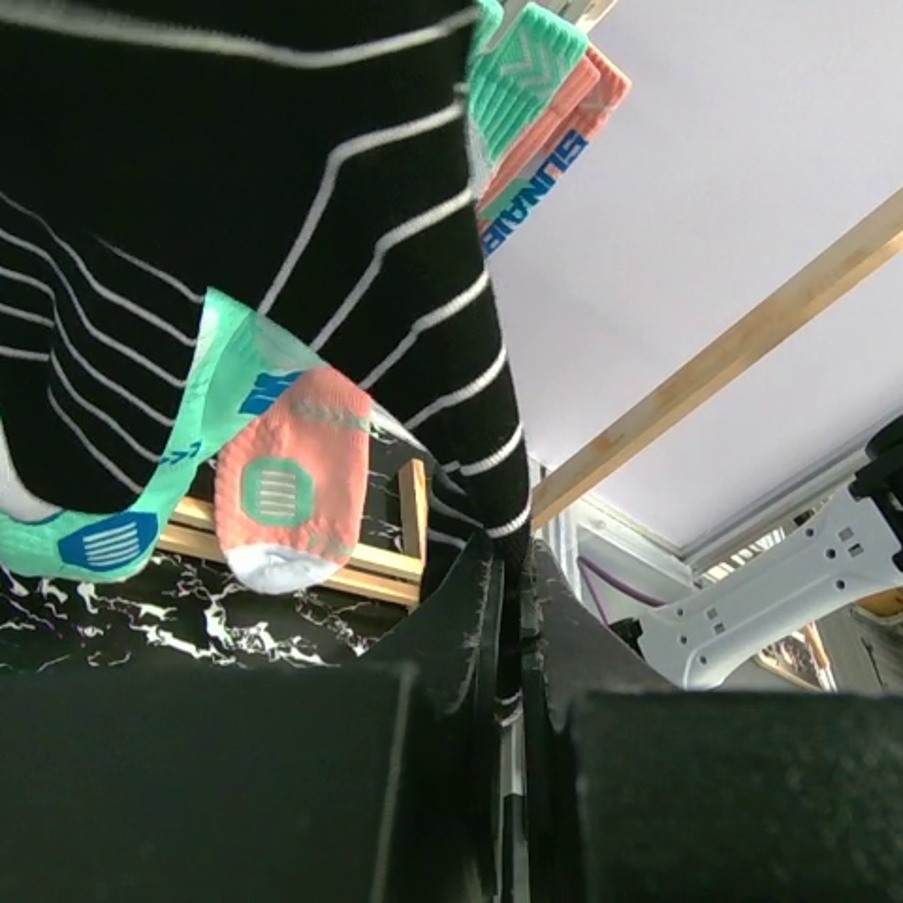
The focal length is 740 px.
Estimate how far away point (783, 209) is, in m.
0.643
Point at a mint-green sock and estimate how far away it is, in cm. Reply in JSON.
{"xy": [110, 555], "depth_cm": 35.9}
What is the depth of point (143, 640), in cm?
44.1
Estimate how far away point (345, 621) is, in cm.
54.8
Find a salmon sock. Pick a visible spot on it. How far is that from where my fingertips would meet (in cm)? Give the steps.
Where the fingertips would meet: at (514, 553), depth ≈ 14.9 cm
Salmon sock: at (292, 471), depth ≈ 43.5 cm
Forward = object depth - fingertip depth = 43.5 - 14.9 = 28.6 cm
Right of the fingertips ≈ -13.5 cm
Down from the fingertips ≈ -1.2 cm
Straight-line distance = sqrt(forward^2 + right^2 + down^2) = sqrt(28.6^2 + (-13.5)^2 + (-1.2)^2) = 31.6 cm
